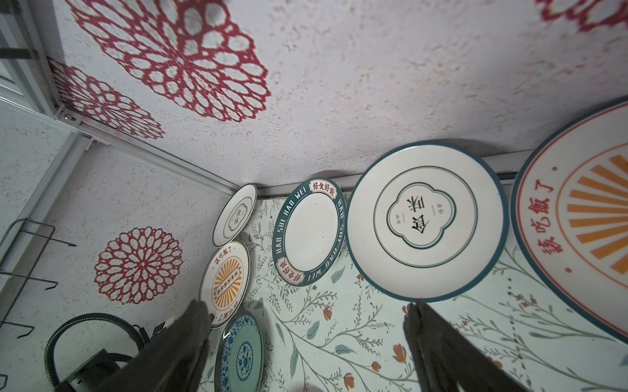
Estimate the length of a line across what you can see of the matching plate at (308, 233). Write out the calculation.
Real span ≈ 17.7 cm
Edges: (306, 285), (311, 179)
Apparent span = √((311 - 306)² + (285 - 179)²) = 106 px
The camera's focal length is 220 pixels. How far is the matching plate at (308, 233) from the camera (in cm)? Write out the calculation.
Distance = focal length · real span / apparent span = 220 · 17.7 / 106 = 36.7 cm
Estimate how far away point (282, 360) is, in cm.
33.9
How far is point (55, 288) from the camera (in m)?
0.43
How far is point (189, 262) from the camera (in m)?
0.61
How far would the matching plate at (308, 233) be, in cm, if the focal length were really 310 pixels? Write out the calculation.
Distance = focal length · real span / apparent span = 310 · 17.7 / 106 = 51.8 cm
